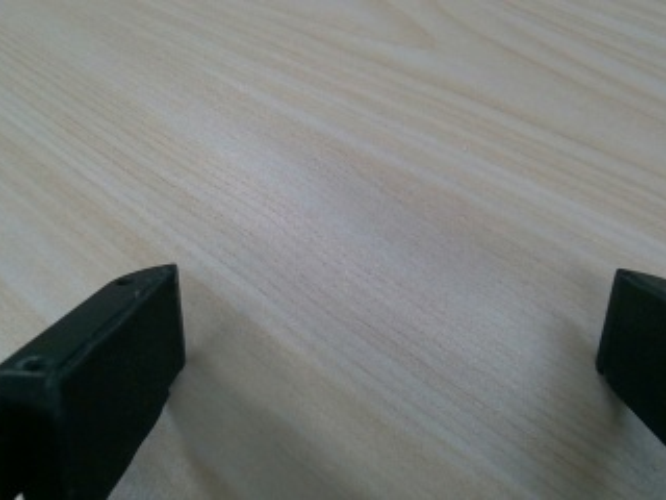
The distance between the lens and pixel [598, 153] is 12.5 cm.
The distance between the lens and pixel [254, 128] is 13.1 cm.
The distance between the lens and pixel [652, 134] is 12.8 cm.
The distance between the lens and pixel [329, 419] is 9.6 cm.
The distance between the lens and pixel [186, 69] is 14.2 cm.
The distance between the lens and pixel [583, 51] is 14.3 cm.
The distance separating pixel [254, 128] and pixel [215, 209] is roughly 2.9 cm.
